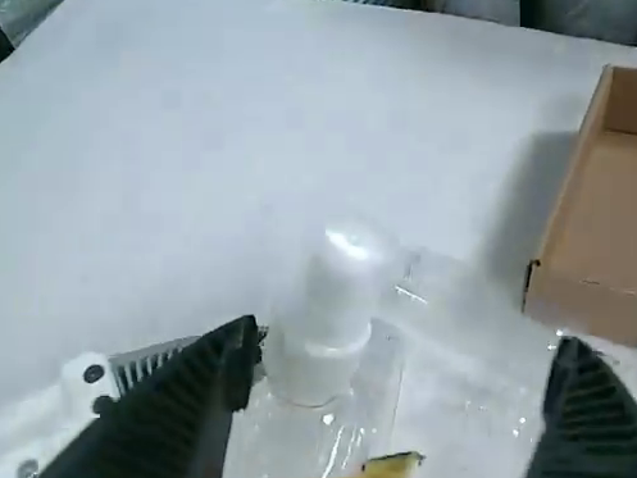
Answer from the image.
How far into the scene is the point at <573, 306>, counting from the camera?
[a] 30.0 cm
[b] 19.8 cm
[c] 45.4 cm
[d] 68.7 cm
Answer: a
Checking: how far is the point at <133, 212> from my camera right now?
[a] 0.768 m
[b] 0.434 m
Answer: b
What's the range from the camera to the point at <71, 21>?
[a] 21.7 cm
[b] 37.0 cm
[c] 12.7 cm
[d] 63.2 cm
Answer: d
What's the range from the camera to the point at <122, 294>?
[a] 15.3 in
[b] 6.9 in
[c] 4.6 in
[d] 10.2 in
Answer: a
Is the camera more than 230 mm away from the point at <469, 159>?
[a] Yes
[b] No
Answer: a
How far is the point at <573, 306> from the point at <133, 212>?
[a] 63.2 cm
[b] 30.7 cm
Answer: b
